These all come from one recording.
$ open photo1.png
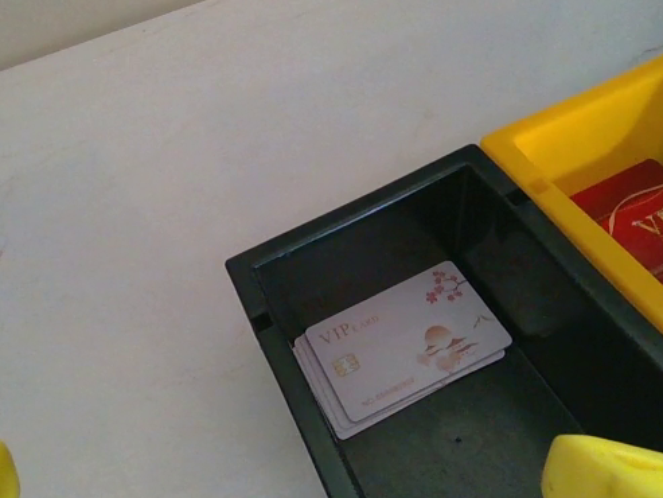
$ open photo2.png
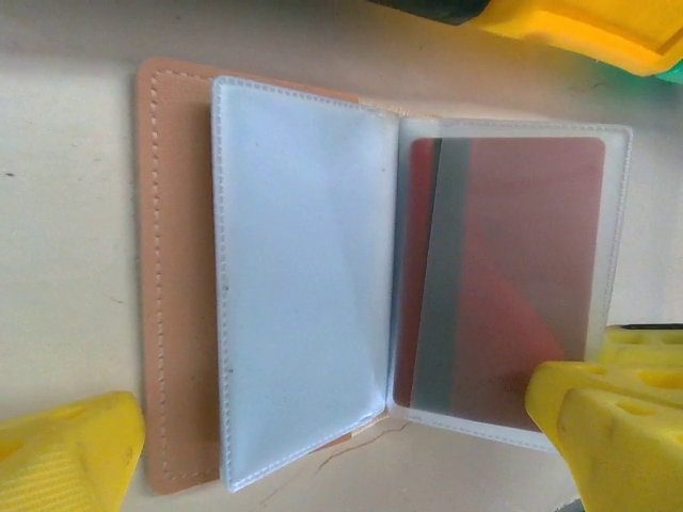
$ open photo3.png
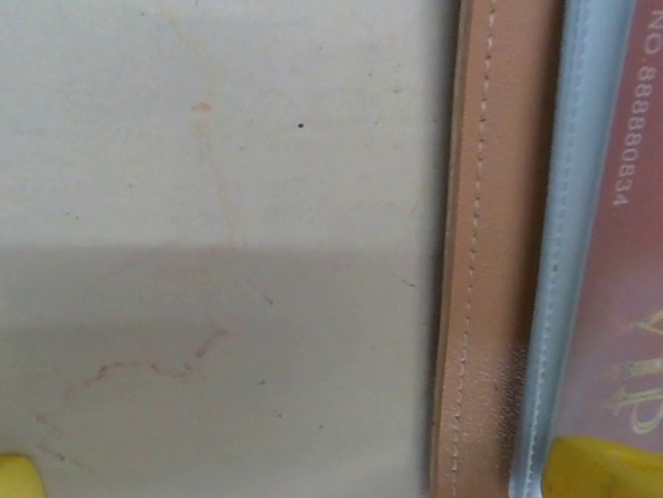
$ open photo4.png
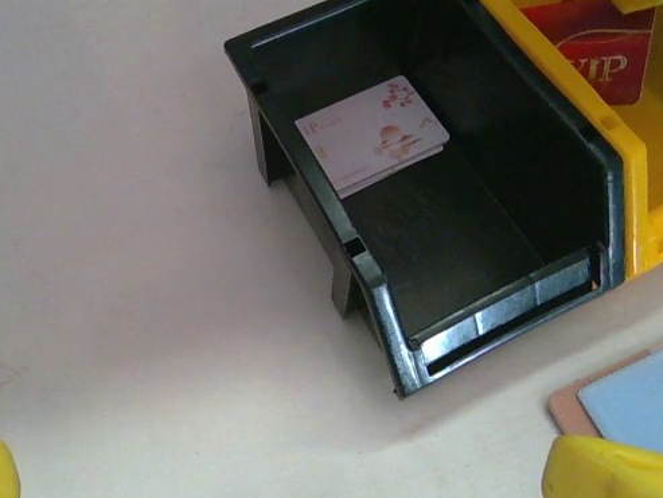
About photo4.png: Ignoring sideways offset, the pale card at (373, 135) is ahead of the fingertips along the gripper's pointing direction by 24.1 cm.
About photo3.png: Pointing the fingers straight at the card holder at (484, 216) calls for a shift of 3.3 cm right and 4.3 cm up.
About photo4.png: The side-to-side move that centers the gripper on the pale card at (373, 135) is 5.7 cm right.
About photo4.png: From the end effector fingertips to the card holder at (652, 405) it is 23.4 cm.
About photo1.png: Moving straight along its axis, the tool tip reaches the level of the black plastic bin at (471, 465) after 10.1 cm.
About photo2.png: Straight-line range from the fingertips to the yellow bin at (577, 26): 13.0 cm.
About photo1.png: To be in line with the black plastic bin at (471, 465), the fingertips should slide 8.5 cm right.
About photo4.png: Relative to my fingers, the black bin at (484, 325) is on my right.
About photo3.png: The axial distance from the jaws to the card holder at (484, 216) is 1.0 cm.
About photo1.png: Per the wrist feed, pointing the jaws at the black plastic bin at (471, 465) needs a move down.
